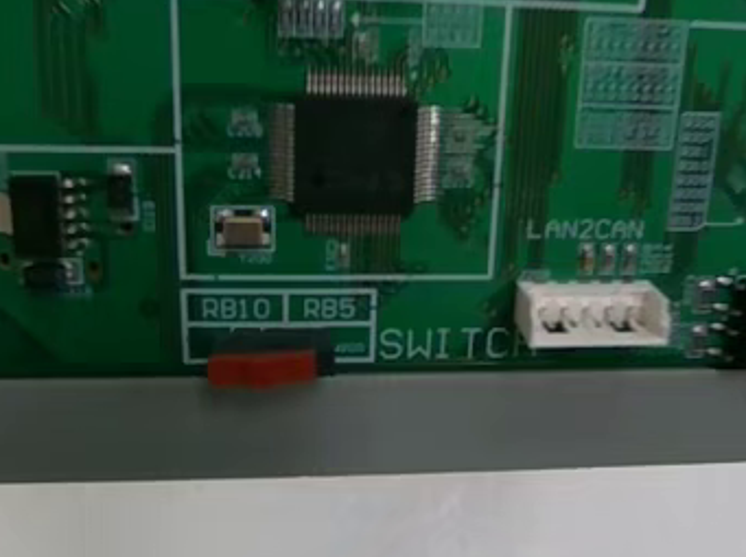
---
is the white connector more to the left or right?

Right.

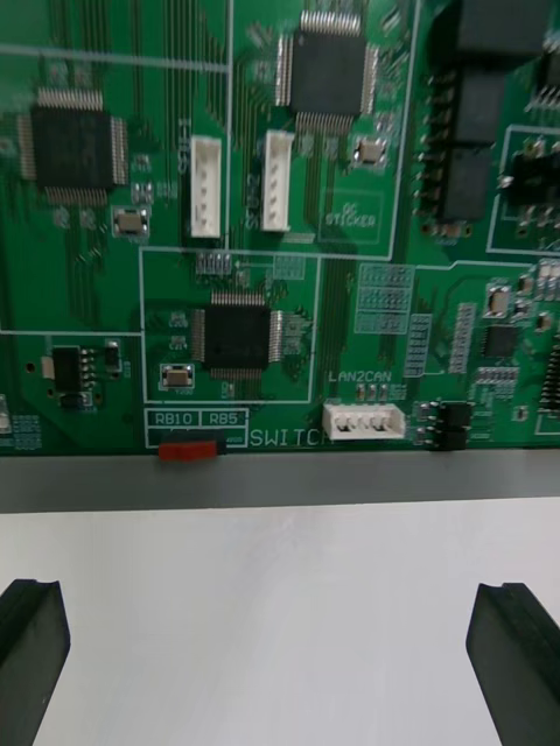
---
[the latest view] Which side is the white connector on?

Right.

